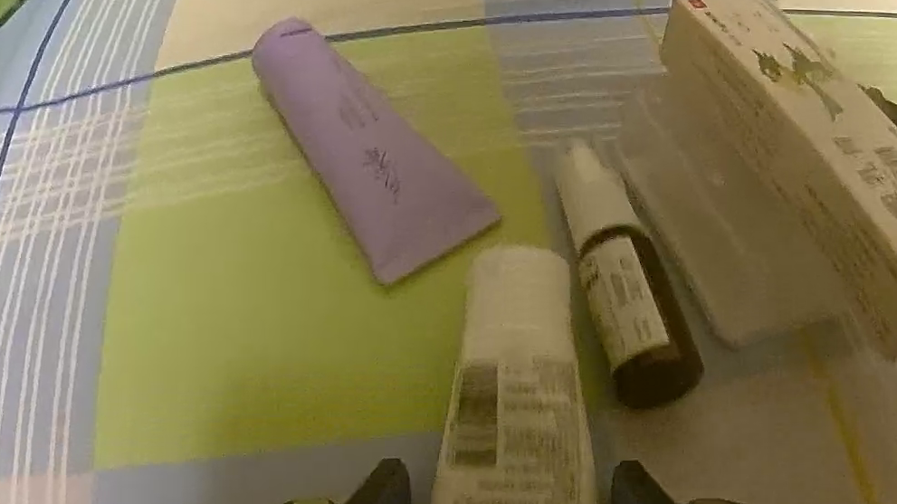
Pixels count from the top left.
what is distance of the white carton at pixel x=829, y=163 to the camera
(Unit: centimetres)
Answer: 15.9
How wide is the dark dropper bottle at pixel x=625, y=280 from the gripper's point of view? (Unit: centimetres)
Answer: 2.4
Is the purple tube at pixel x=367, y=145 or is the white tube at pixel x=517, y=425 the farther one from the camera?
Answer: purple tube
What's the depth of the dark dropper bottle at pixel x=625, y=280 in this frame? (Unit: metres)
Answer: 0.181
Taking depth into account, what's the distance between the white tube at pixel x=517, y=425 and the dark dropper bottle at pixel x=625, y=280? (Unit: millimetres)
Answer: 54
